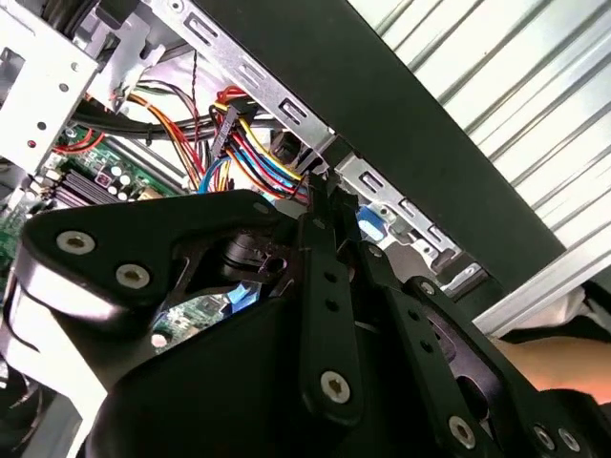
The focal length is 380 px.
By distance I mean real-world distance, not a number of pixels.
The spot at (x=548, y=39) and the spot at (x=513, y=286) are 22.9 cm apart.
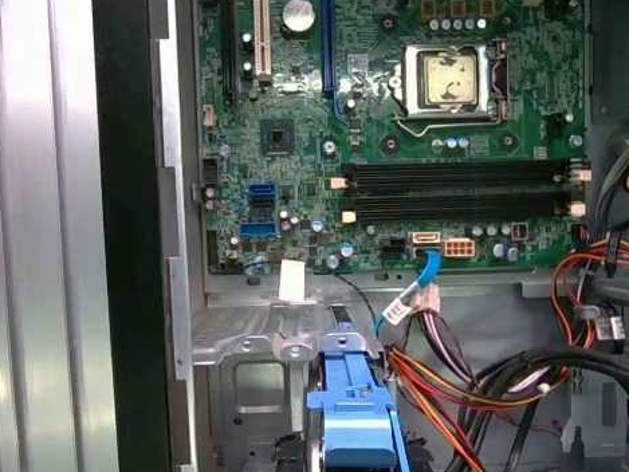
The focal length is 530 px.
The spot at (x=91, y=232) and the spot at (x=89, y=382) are 10.3 cm apart.
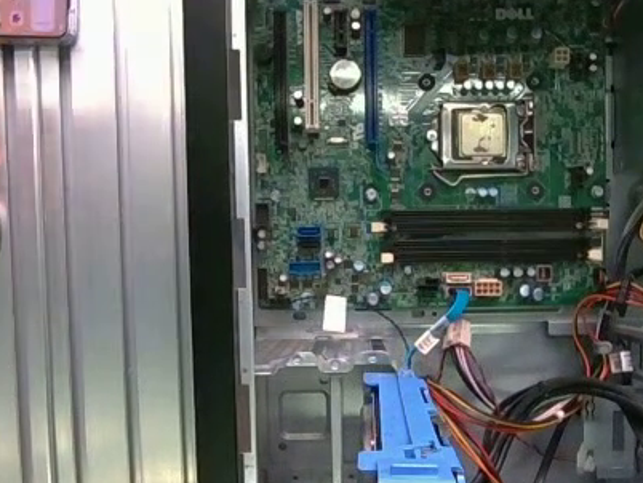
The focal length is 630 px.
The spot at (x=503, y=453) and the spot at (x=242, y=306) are 20.7 cm apart.
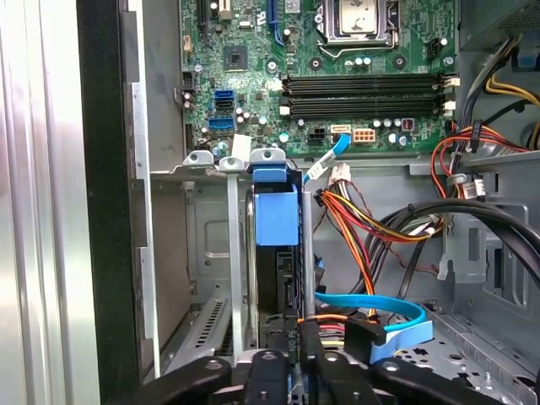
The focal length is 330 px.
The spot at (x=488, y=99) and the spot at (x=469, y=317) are 20.4 cm apart.
